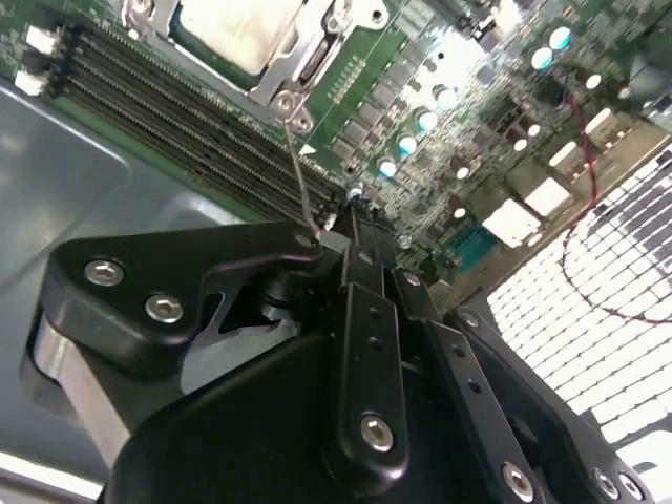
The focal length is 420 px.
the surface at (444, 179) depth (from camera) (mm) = 210
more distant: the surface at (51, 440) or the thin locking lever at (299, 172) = surface at (51, 440)
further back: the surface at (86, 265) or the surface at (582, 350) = surface at (582, 350)
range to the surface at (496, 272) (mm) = 206
